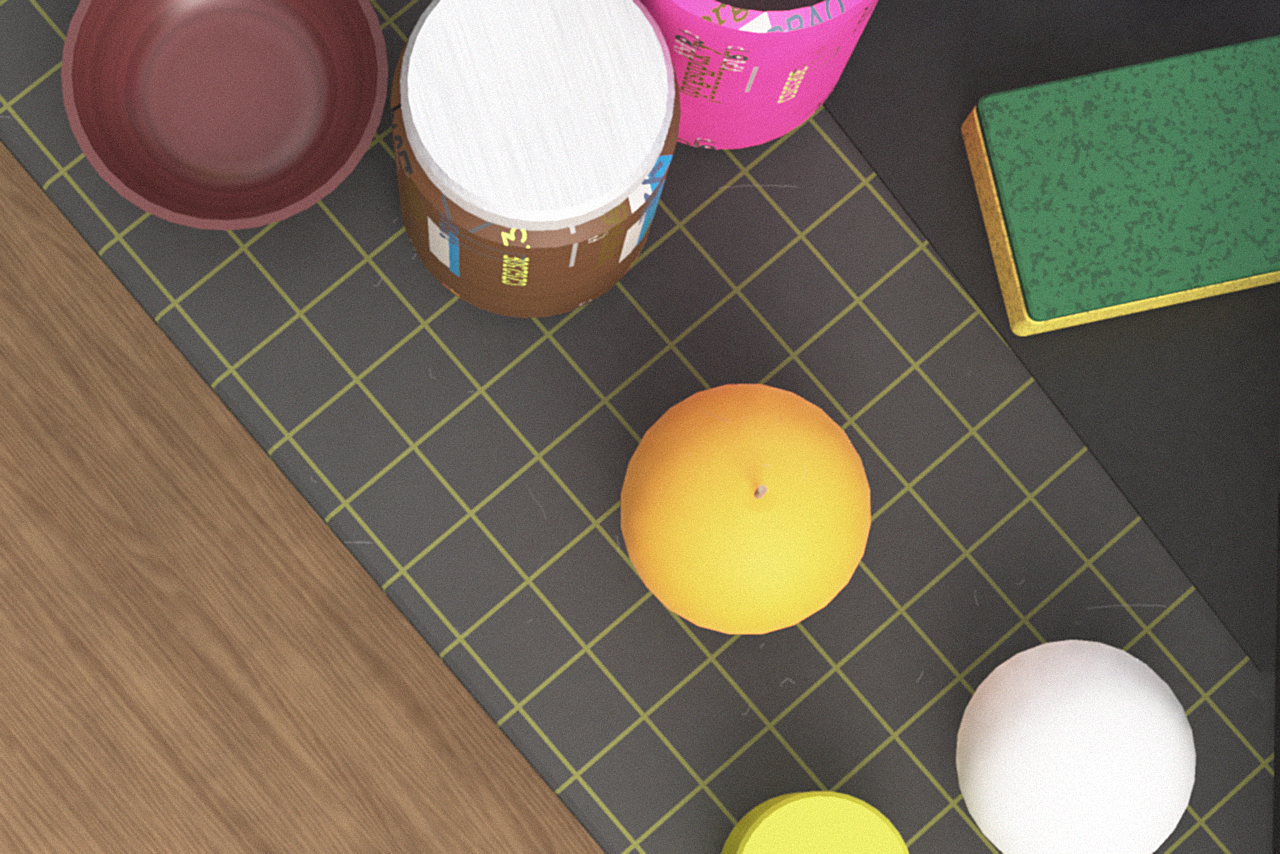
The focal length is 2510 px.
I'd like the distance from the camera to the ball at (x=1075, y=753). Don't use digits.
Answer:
sixty-eight centimetres
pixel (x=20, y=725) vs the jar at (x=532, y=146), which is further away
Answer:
pixel (x=20, y=725)
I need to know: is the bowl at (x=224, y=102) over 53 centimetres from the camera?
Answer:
yep
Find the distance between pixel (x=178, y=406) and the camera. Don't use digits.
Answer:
one hundred thirty-nine centimetres
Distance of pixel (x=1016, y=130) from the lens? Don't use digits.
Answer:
seventy-four centimetres
